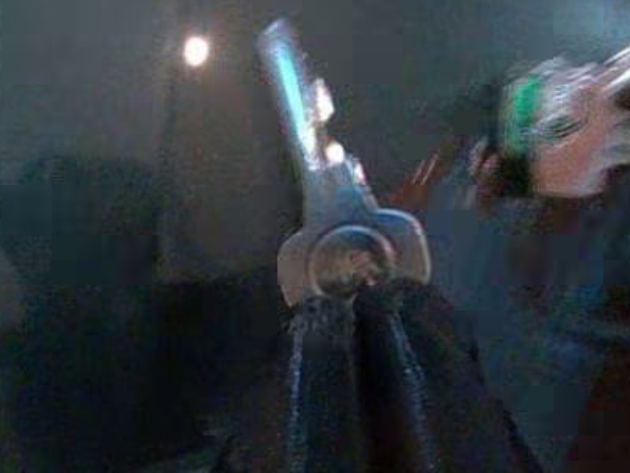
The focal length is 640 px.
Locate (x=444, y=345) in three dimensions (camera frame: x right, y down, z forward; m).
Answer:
(0.015, 0.013, 0.074)

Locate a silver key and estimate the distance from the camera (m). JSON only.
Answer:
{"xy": [306, 149], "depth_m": 0.121}

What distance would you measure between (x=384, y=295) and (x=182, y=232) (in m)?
0.053

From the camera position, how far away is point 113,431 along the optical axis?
0.387 feet

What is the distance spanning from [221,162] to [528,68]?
67 mm

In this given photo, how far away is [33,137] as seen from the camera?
4.55 inches

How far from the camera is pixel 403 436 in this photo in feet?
0.207

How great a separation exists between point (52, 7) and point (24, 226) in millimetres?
41

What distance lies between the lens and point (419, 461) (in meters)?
0.061

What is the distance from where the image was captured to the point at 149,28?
0.120m

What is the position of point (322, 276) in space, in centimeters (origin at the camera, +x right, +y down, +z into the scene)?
(0.1, 0.7, 10.4)

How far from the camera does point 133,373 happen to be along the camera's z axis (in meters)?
0.118

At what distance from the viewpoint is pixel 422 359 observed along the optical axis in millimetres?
70

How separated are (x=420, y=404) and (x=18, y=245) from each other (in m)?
0.084

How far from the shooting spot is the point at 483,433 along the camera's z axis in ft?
0.210
